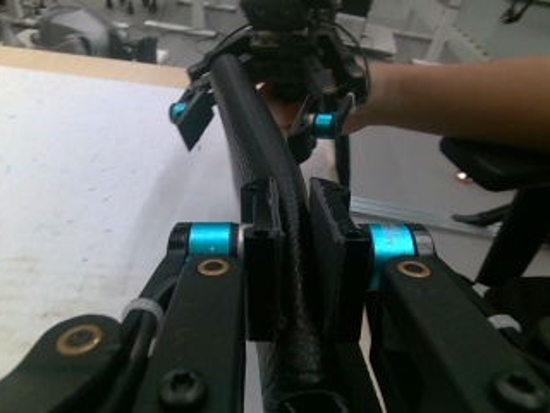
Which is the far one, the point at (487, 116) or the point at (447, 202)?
The point at (447, 202).

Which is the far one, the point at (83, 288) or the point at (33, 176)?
The point at (33, 176).

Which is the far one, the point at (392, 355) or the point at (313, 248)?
The point at (313, 248).

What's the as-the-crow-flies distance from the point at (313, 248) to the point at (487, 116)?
0.319 metres.

